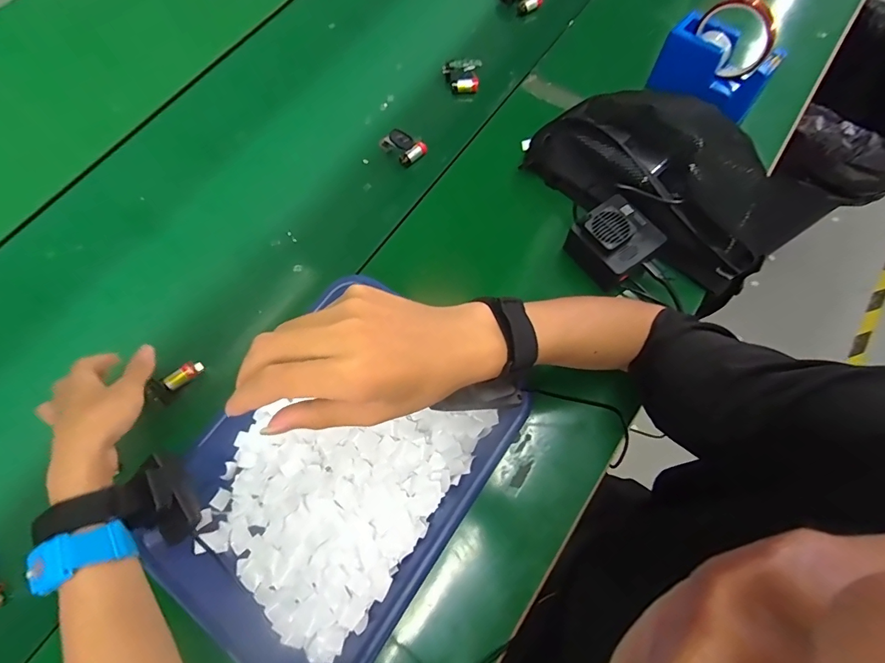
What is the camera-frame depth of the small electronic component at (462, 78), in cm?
62.0
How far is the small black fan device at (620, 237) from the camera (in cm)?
48.4
